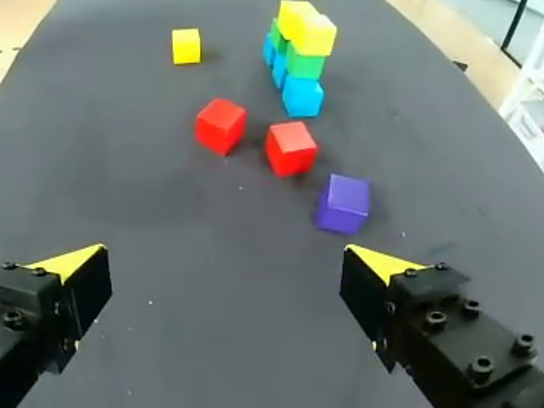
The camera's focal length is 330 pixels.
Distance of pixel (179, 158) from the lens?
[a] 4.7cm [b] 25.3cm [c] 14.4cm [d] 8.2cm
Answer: [b]
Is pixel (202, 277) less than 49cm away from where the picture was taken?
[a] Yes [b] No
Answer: [a]
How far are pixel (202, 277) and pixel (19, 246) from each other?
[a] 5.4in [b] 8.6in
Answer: [a]
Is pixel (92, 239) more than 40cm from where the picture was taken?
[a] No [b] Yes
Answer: [a]
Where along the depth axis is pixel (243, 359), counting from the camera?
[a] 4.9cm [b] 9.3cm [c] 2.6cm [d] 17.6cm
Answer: [d]
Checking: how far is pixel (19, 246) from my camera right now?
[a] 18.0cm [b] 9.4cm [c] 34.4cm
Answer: [a]
